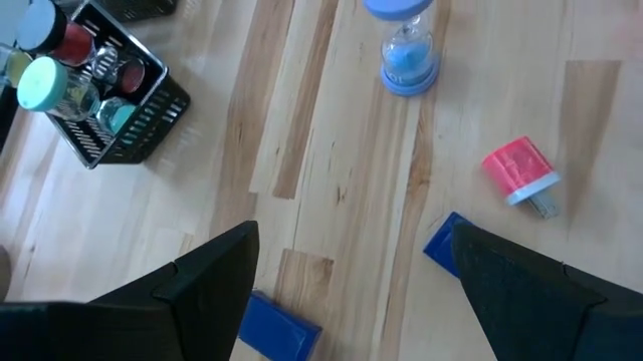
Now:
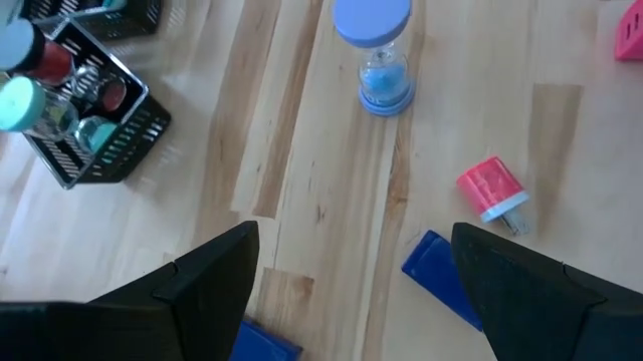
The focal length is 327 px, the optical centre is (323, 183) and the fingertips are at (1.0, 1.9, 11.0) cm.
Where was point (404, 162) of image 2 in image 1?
[427, 143]
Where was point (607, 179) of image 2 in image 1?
out of view
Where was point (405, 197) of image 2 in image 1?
[427, 178]
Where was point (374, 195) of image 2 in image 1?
[395, 176]
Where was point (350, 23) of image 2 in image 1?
out of view
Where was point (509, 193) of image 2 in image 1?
[539, 174]
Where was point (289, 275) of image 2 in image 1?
[309, 256]
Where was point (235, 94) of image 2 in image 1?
[254, 76]
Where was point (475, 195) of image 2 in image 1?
[502, 176]
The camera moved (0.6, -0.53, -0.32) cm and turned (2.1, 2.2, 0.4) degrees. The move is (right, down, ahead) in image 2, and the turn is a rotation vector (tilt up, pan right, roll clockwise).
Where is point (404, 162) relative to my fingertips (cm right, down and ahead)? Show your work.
In image 1: (427, 143)
Lens distortion: small
Without the rotation = (427, 143) rotated by (-2.1, -2.2, -0.4) degrees = (413, 155)
Parallax in x = 413 − 404 = 9 px, too small to triangulate
Estimated depth ≈ 25.5 cm
Right of the camera = (x − centre x) × depth / focal length = (404 − 323) × 25.5 / 327 = 6.3 cm
Down from the camera = (y − centre y) × depth / focal length = (162 − 183) × 25.5 / 327 = -1.6 cm
Offset = (right, down, depth) − fingertips = (6.3, -1.6, 25.5) − (1.0, 1.9, 11.0) = (5.3, -3.5, 14.5) cm
Between the fingers? no
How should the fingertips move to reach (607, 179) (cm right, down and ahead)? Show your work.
In image 1: out of view, so can't triangulate
Estimated depth ≈ 21.5 cm
Right of the camera ≈ 19.0 cm
Down from the camera ≈ -0.2 cm
Offset = (right, down, depth) − fingertips = (19.0, -0.2, 21.5) − (1.0, 1.9, 11.0) = (18.0, -2.1, 10.5) cm
Between the fingers? no
